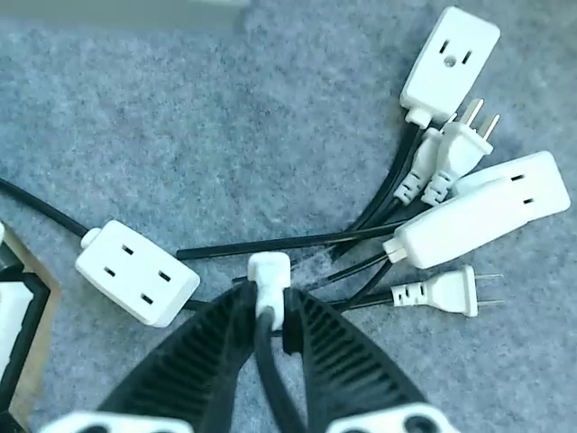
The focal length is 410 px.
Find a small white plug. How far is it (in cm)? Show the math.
Position in the image: (463, 146)
Endpoints: (442, 140), (472, 170)
Span in pixels = sqrt((472 - 442)**2 + (170 - 140)**2) = 42 px
Physical span ~ 2.0 cm
Distance from the camera = focal length * physical span / span in pixels = 410 * 2.0 / 42 = 19.5 cm
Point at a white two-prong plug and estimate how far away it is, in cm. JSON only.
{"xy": [449, 292], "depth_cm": 19.1}
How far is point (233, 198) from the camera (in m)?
0.204
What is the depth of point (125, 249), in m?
0.184
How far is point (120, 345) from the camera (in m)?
0.194
